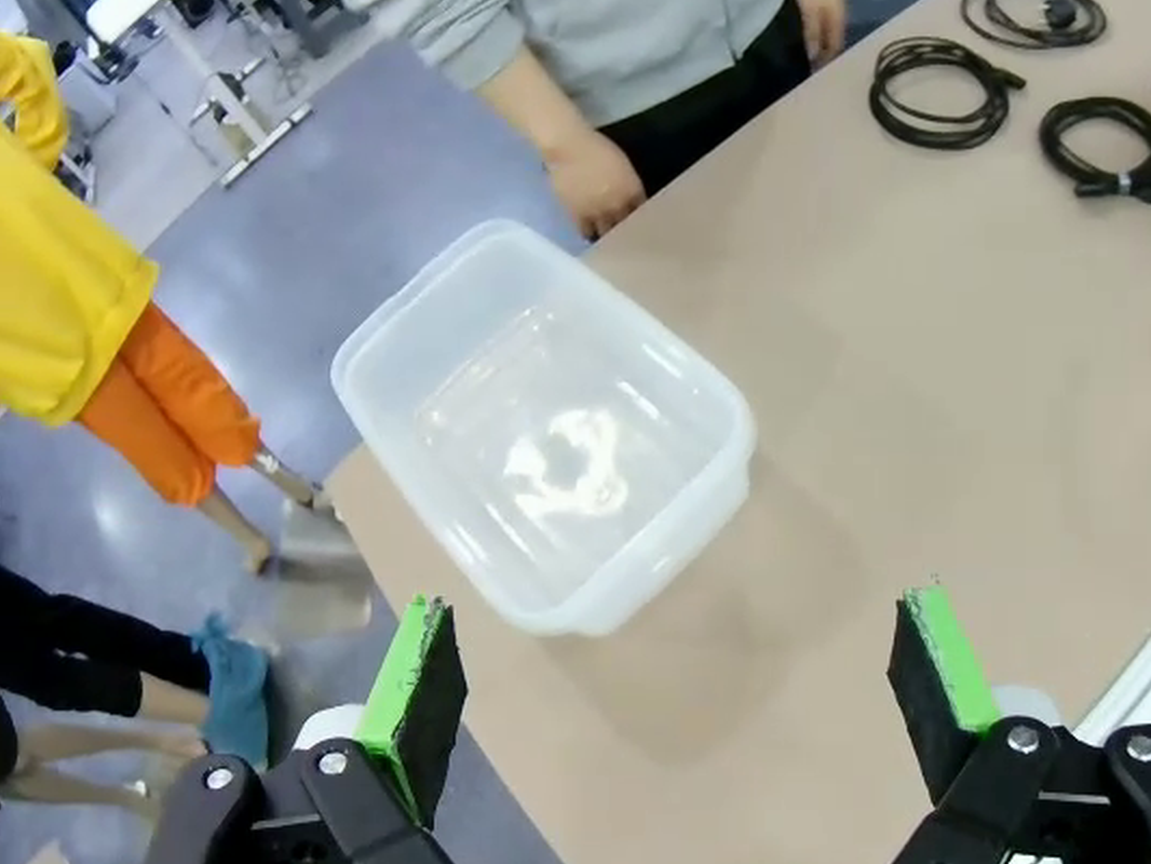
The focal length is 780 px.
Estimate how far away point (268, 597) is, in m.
1.785
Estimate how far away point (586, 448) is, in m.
0.641
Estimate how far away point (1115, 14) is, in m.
0.758
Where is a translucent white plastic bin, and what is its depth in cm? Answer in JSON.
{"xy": [558, 437], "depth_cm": 65.4}
